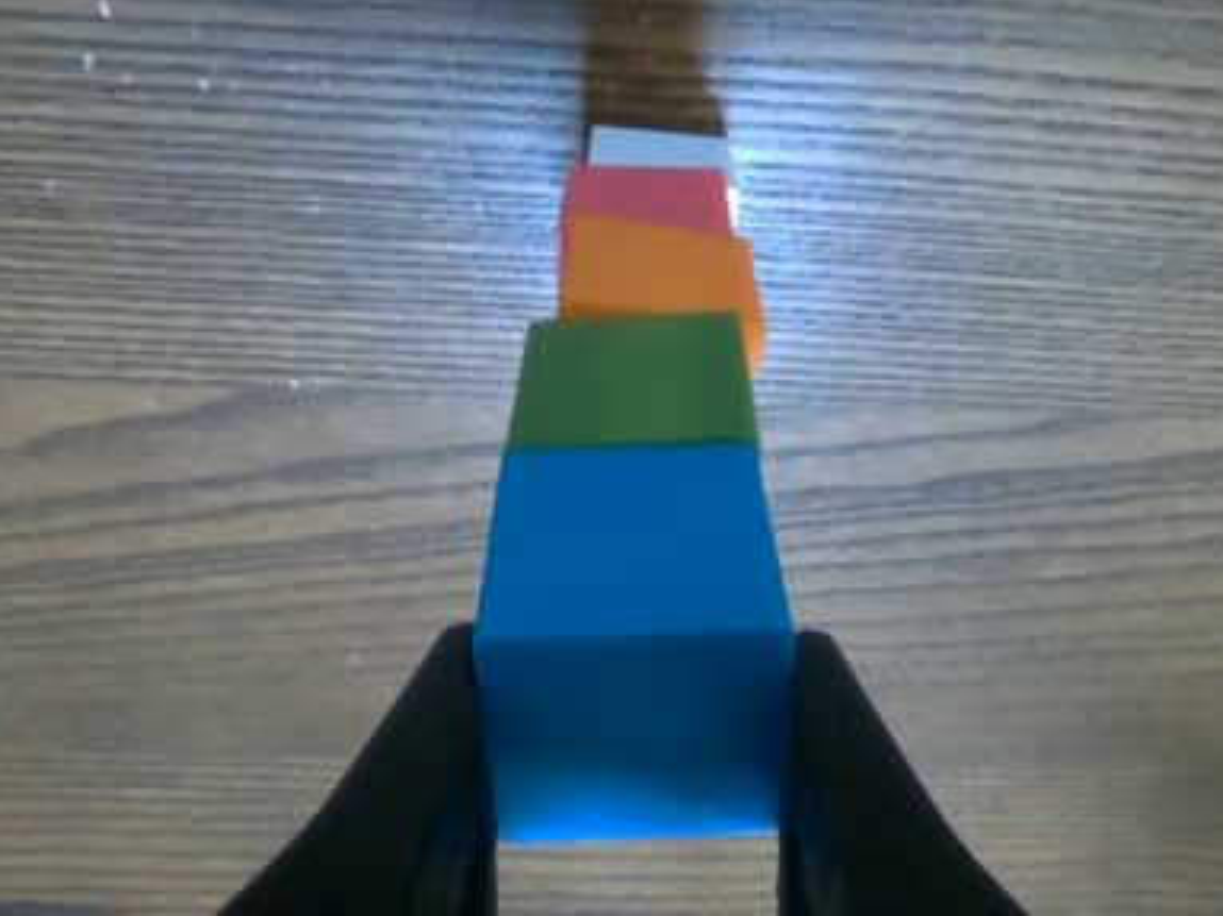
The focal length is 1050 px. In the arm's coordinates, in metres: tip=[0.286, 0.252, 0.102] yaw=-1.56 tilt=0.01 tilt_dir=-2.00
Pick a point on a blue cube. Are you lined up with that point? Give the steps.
Blue cube: pixel (637, 601)
Where the gripper would land: (650, 673)
Gap right in the picture: about -0.001 m
Gap up in the picture: about 0.016 m
Picture right, in the arm's axes = (cos(yaw), sin(yaw)) = (cos(-1.56), sin(-1.56)) = (0.011, -1.000)
Picture up, in the arm's axes = (-sin(yaw), cos(yaw)) = (1.000, 0.011)
Move = gap right * picture right + gap up * picture up = -0.001 * (0.011, -1.000) + 0.016 * (1.000, 0.011) = (0.016, 0.001) m
New position = tip + move = (0.286, 0.252) + (0.016, 0.001) = (0.302, 0.253) m
Length of the move = sqrt(0.016^2 + 0.001^2) = 0.016 m
Lined up (within 0.02 m)? 0.016 < 0.02, so yes
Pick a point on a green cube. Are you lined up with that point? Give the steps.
Green cube: pixel (637, 381)
Where the gripper would land: (650, 673)
Gap right in the picture: about -0.002 m
Gap up in the picture: about 0.019 m
Picture right, in the arm's axes = (cos(yaw), sin(yaw)) = (cos(-1.56), sin(-1.56)) = (0.011, -1.000)
Picture up, in the arm's axes = (-sin(yaw), cos(yaw)) = (1.000, 0.011)
Move = gap right * picture right + gap up * picture up = -0.002 * (0.011, -1.000) + 0.019 * (1.000, 0.011) = (0.019, 0.002) m
New position = tip + move = (0.286, 0.252) + (0.019, 0.002) = (0.305, 0.254) m
Length of the move = sqrt(0.019^2 + 0.002^2) = 0.019 m
Lined up (within 0.02 m)? 0.019 < 0.02, so yes
